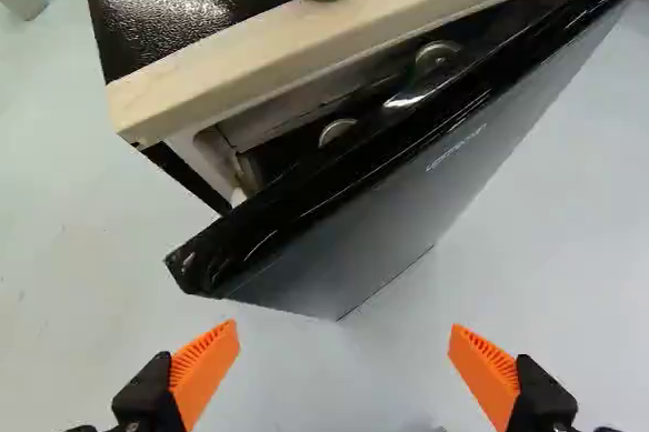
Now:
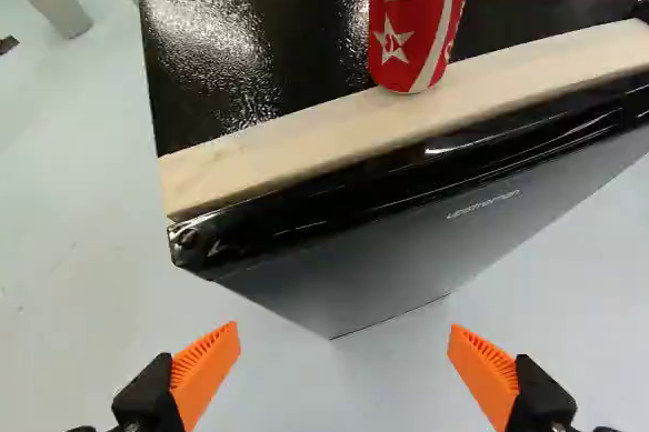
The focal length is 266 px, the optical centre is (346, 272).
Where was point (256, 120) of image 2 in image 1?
[194, 40]
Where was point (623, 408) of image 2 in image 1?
[605, 335]
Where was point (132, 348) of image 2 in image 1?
[134, 322]
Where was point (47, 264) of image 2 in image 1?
[39, 252]
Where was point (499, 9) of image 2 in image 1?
out of view
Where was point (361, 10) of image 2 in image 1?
out of view
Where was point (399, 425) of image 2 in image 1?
[393, 367]
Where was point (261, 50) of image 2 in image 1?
out of view
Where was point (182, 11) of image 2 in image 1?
out of view
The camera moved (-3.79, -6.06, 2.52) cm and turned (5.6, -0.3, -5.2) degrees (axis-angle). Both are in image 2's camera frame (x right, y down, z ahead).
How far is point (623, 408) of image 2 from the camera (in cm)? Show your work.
In image 1: (605, 335)
Lens distortion: too large to triangulate
Estimated depth: about 82.1 cm
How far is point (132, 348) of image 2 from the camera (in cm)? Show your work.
In image 1: (134, 322)
Lens distortion: small
Corrected for the turn = (134, 322) rotated by (-5.6, 0.3, 5.2) degrees = (127, 329)
Disparity in y = 329 - 348 = -19 px
Pixels from centre = 329 - 272 = 57 px
Depth = (focal length * move down - pixels from centre * move ahead) / disparity = (266 * (-6.06) - 57 * 2.52) / (-19) = (-1611.96 - 143.64) / (-19) = -1755.6 / (-19) = 92.4 cm
